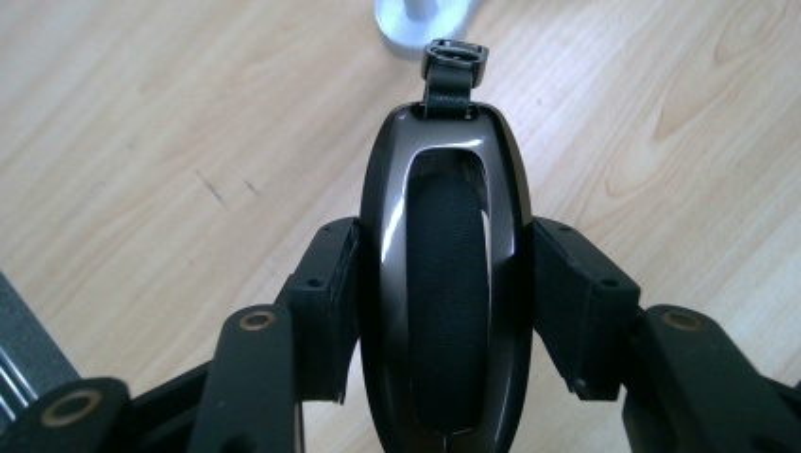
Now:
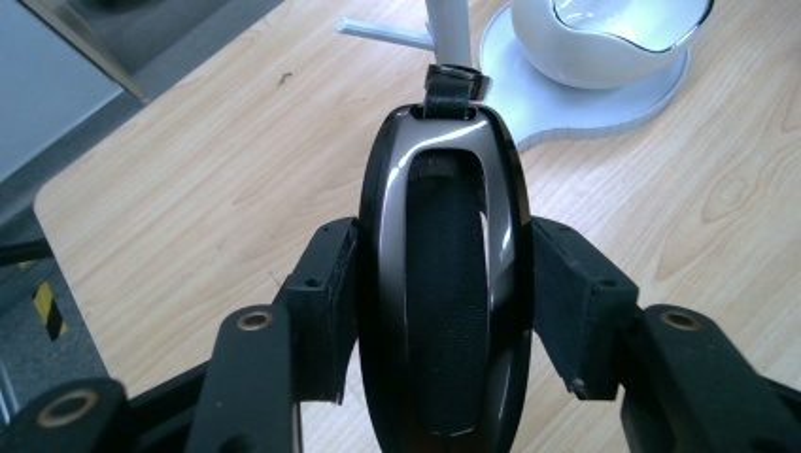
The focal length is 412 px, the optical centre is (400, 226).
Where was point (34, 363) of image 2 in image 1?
[0, 298]
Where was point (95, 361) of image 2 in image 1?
hidden
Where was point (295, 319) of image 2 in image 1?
on the gripper
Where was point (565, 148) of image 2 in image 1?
out of view
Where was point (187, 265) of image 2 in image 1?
[96, 172]
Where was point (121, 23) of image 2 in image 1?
out of view
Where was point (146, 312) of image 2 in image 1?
[57, 231]
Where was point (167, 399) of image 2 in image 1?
on the gripper
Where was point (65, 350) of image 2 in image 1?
hidden
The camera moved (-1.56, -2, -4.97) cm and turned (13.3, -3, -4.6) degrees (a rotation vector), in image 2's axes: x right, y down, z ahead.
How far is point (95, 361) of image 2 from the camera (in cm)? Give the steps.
In image 1: hidden, so can't triangulate
Depth by eye ~ 106.7 cm
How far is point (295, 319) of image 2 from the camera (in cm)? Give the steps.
In image 1: it moves with the camera, so can't triangulate
Depth by eye ~ 7.4 cm
